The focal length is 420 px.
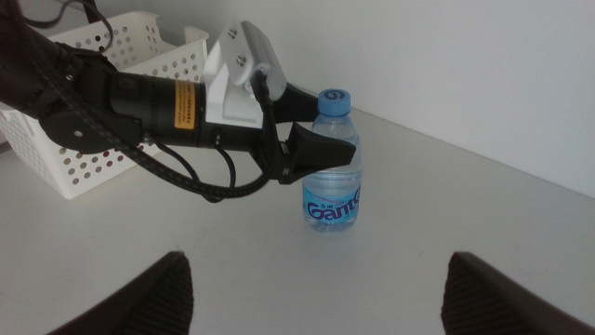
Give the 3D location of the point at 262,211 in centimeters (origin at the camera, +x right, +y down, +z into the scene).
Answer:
(-3.6, 5.2, 51.8)

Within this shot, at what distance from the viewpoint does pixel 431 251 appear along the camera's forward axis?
46.2cm

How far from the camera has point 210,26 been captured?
2.793 ft

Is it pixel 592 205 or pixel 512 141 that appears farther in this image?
pixel 512 141

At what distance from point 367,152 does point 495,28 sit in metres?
0.225

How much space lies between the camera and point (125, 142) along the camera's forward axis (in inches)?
11.44

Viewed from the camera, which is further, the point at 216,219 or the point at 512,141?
the point at 512,141

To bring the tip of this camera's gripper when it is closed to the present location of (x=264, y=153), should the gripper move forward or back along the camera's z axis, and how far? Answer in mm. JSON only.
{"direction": "forward", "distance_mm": 221}

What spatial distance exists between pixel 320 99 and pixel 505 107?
289mm

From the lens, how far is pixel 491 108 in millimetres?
562

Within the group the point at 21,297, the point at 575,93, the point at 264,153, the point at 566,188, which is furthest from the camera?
the point at 566,188

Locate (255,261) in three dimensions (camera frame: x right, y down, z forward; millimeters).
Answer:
(-39, 99, 455)

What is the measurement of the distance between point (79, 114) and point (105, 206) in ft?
0.880

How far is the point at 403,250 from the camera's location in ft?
1.519

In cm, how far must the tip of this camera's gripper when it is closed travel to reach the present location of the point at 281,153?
22.3

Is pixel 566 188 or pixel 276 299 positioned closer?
pixel 276 299

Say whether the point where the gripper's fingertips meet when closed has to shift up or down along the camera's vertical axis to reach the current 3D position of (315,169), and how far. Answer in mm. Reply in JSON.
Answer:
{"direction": "up", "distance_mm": 32}

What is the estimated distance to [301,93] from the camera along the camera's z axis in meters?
0.427

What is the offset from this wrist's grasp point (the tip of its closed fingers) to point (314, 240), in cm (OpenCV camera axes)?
(1.9, 4.9, 36.0)

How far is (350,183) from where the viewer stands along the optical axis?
0.449 meters

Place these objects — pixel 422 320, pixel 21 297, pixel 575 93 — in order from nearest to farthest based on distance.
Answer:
pixel 422 320, pixel 21 297, pixel 575 93

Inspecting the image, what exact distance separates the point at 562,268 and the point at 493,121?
0.697 feet

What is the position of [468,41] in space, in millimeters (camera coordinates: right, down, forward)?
(224, -162, 536)

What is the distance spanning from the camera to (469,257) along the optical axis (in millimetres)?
111

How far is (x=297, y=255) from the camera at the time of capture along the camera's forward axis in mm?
461

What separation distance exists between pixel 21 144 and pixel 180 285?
0.514 metres

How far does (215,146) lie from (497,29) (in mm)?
379
